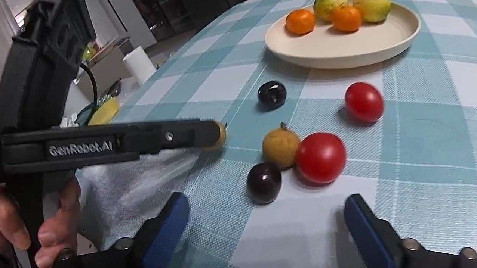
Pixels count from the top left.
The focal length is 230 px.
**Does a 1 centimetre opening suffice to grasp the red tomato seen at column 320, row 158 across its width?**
Nope.

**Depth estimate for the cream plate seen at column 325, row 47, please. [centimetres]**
26.3 centimetres.

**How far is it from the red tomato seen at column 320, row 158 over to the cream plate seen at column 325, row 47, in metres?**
0.185 metres.

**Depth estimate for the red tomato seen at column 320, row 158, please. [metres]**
0.133 metres.

